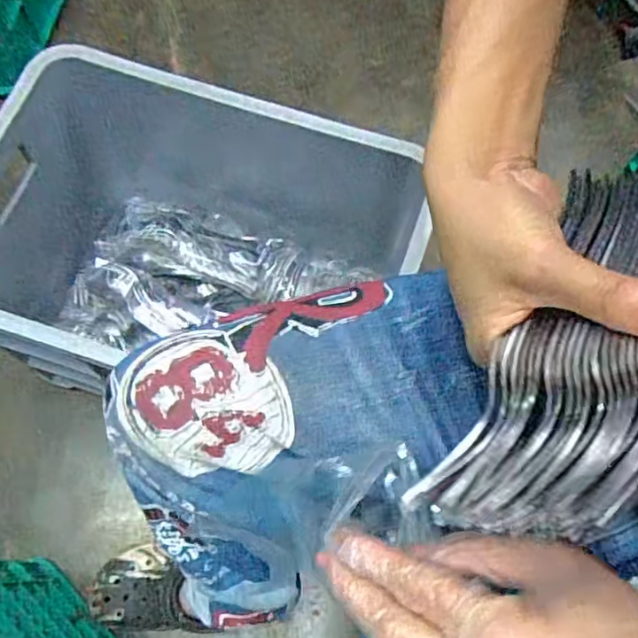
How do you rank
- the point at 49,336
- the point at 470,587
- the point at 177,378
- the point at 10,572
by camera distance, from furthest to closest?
1. the point at 10,572
2. the point at 49,336
3. the point at 177,378
4. the point at 470,587

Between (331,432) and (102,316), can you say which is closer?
(331,432)

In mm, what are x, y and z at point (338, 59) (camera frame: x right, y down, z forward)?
(39, -507, 1211)

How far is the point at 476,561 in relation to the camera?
24.2 centimetres

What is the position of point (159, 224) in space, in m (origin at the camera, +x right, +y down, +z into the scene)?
(-0.248, -0.143, 0.914)

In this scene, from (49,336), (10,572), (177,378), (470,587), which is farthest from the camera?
(10,572)

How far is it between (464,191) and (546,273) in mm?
59

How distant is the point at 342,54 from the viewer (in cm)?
120.0

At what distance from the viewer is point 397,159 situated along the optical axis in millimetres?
728

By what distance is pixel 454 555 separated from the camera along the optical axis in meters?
0.246

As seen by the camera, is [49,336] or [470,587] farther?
[49,336]

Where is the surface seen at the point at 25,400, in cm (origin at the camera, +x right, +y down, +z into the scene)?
(-47.4, 13.2, 91.6)

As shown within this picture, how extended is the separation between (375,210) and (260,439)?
0.533 meters

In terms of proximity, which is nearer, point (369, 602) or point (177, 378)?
point (369, 602)

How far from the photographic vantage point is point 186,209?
95.4 centimetres

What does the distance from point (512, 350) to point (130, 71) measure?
64.3 cm

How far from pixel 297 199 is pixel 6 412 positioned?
57.8cm

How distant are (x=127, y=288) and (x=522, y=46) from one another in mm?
686

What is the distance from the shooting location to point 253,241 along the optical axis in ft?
2.936

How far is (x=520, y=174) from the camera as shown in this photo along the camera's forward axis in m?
0.300

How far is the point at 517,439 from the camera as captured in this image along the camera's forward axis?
0.814 ft

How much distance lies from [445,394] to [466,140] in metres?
0.175

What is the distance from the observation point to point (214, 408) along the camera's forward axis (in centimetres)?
37.3
